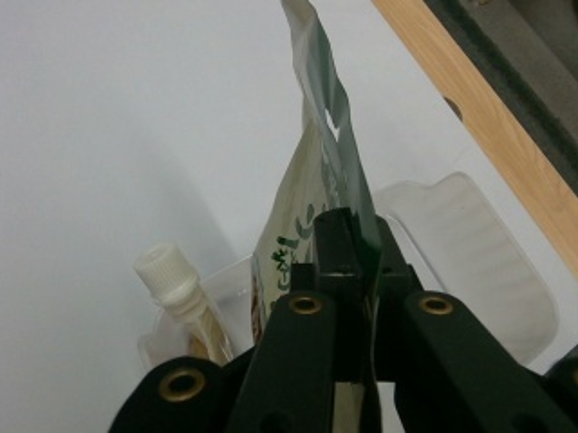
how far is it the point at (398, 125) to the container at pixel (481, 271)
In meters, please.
roughly 0.166 meters
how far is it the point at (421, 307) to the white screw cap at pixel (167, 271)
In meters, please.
roughly 0.100 meters
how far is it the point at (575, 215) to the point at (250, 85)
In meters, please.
roughly 0.370 meters
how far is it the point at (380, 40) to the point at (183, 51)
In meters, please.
roughly 0.207 meters
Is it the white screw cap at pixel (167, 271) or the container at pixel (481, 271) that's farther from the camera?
Farther: the container
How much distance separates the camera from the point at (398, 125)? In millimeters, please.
That's 385 millimeters.
